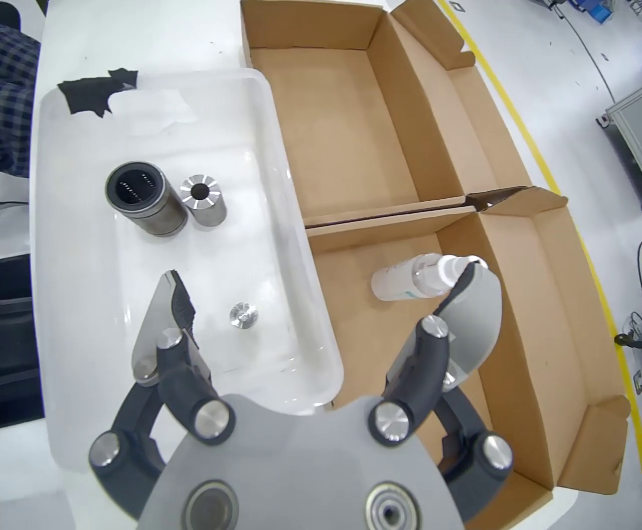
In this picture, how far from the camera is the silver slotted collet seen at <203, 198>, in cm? 24.4 cm
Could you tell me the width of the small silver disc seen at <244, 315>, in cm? 2.6 cm
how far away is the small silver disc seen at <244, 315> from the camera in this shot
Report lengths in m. 0.221 m
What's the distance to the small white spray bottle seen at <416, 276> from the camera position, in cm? 20.8 cm
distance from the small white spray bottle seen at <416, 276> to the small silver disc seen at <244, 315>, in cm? 15.9 cm
